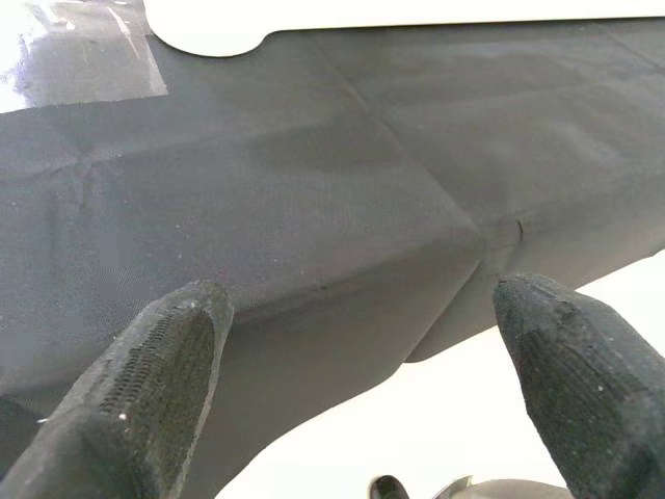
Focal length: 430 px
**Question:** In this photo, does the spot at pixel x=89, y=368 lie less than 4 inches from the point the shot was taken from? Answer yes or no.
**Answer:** yes

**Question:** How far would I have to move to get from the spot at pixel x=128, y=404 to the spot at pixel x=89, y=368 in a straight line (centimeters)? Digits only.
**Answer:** 1.3

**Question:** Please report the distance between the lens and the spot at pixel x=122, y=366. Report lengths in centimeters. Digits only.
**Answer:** 6.4

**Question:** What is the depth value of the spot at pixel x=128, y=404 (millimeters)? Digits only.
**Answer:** 59

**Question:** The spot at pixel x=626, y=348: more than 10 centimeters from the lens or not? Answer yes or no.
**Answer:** no

